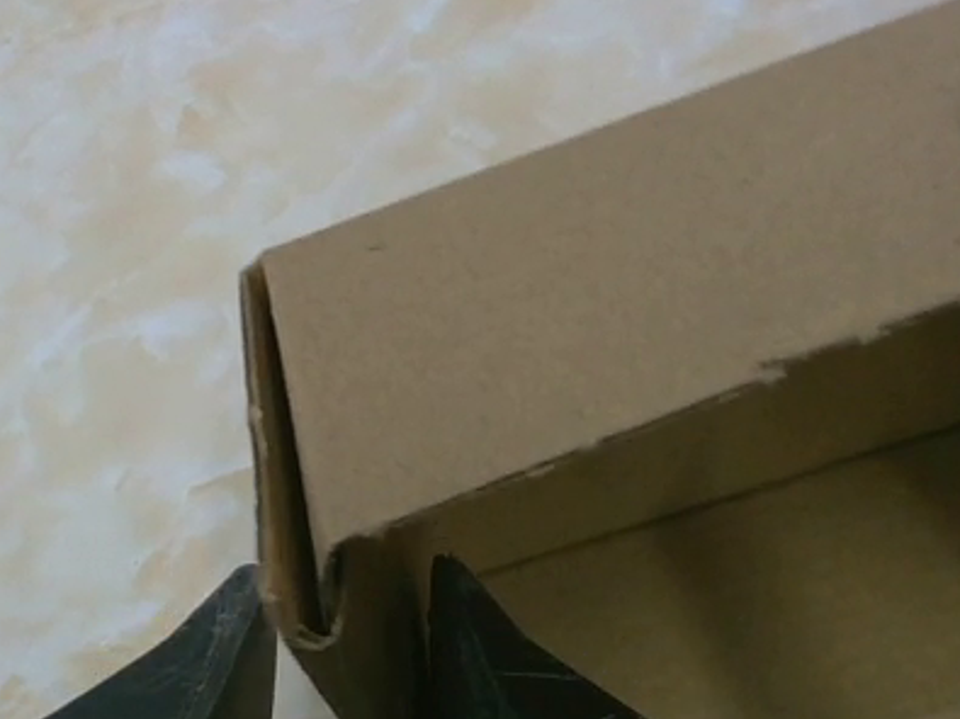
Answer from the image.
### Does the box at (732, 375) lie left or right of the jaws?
Easy: right.

